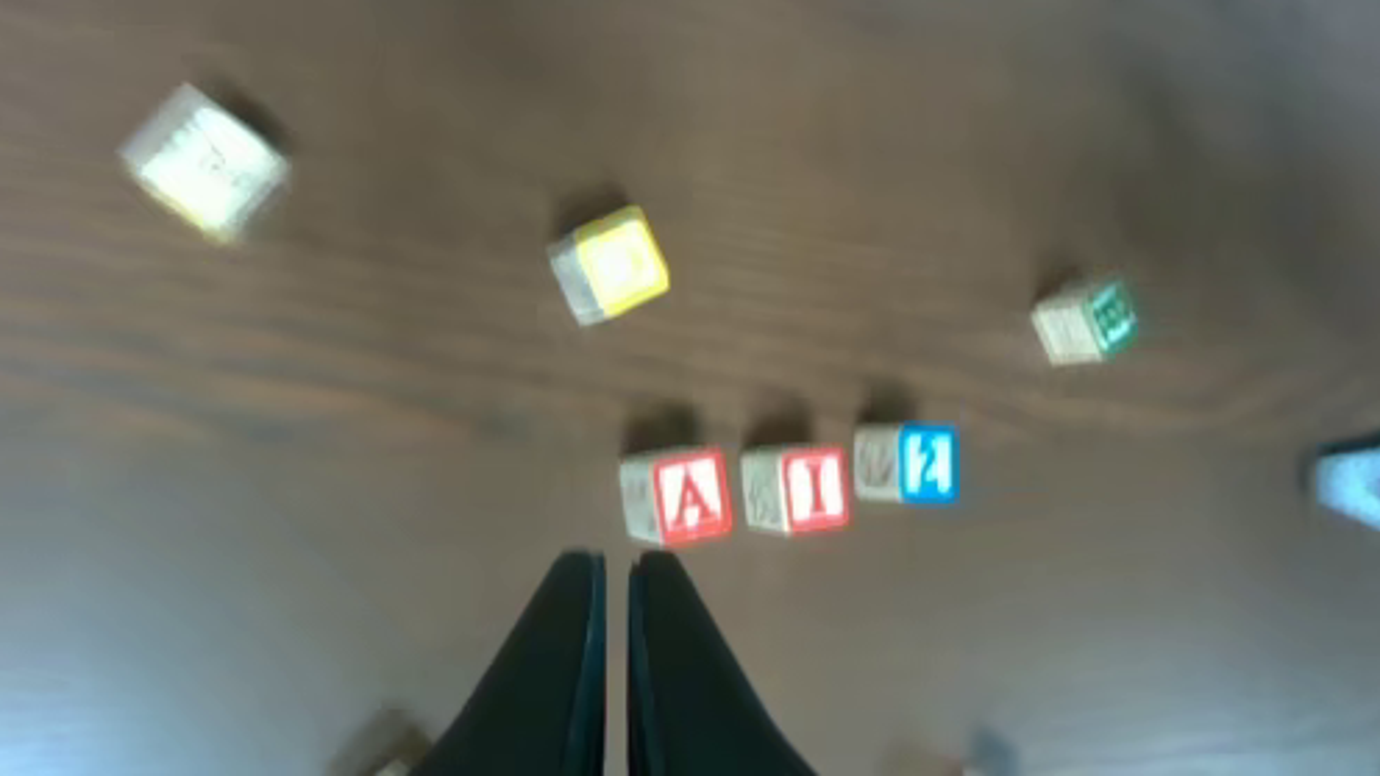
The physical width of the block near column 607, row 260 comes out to 4 centimetres.
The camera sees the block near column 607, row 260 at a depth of 34 centimetres.
